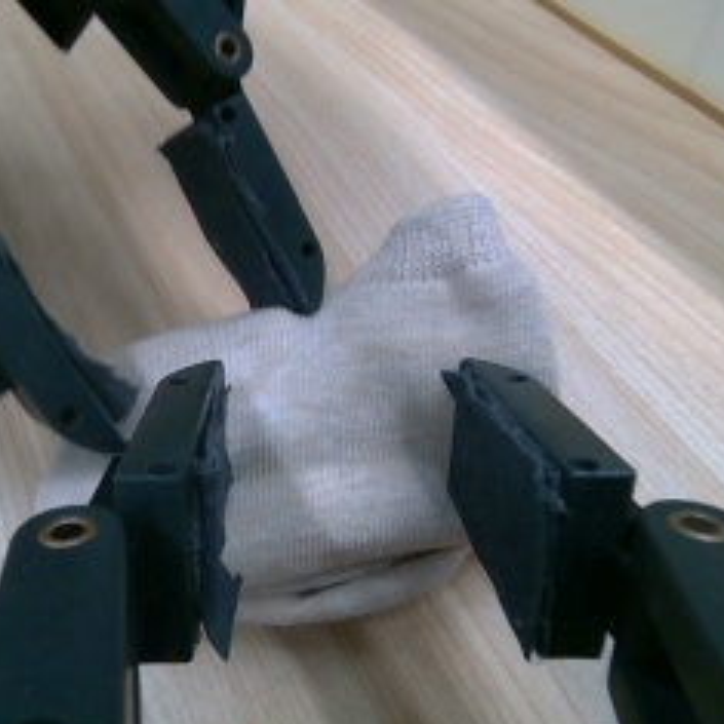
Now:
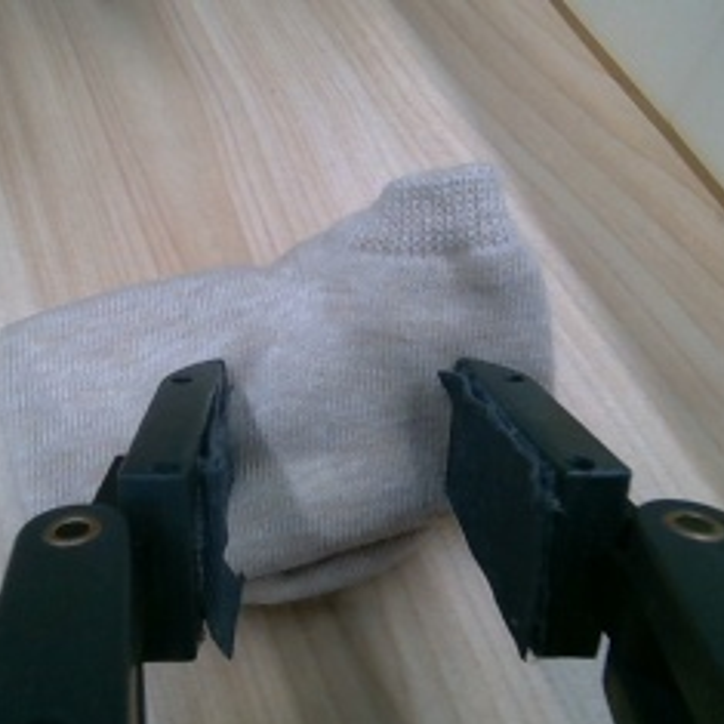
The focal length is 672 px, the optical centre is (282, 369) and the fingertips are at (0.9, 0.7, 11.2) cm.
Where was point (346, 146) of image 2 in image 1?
[404, 152]
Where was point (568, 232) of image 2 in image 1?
[617, 186]
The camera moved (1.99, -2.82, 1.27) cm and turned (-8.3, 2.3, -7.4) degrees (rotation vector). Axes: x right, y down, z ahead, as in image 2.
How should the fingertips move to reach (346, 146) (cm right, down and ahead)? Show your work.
In image 1: (404, 152)
Lens distortion: small
Without the rotation = (404, 152) rotated by (8.3, -2.3, 7.4) degrees = (417, 58)
Parallax in y = 58 - 146 = -88 px
Pixels from centre = 58 - 369 = -311 px
Depth = (focal length * move down - pixels from centre * move ahead) / parallax = (672 * (-2.82) - (-311) * 1.27) / (-88) = (-1895.04 - (-394.97)) / (-88) = -1500.07 / (-88) = 17.0 cm
Right of the camera = (x - centre x) * depth / focal length = (346 - 282) * 17.0 / 672 = 1.6 cm
Down from the camera = (y - centre y) * depth / focal length = (146 - 369) * 17.0 / 672 = -5.6 cm
Offset = (right, down, depth) - fingertips = (1.6, -5.6, 17.0) - (0.9, 0.7, 11.2) = (0.7, -6.3, 5.8) cm
Between the fingers? no
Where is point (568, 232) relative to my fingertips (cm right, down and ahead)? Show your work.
In image 1: (617, 186)
Lens distortion: small
Without the rotation = (617, 186) rotated by (8.3, -2.3, 7.4) degrees = (626, 127)
Parallax in y = 127 - 232 = -105 px
Pixels from centre = 127 - 369 = -242 px
Depth = (focal length * move down - pixels from centre * move ahead) / parallax = (672 * (-2.82) - (-242) * 1.27) / (-105) = (-1895.04 - (-307.34)) / (-105) = -1587.7 / (-105) = 15.1 cm
Right of the camera = (x - centre x) * depth / focal length = (568 - 282) * 15.1 / 672 = 6.4 cm
Down from the camera = (y - centre y) * depth / focal length = (232 - 369) * 15.1 / 672 = -3.1 cm
Offset = (right, down, depth) - fingertips = (6.4, -3.1, 15.1) - (0.9, 0.7, 11.2) = (5.5, -3.8, 3.9) cm
Between the fingers? no
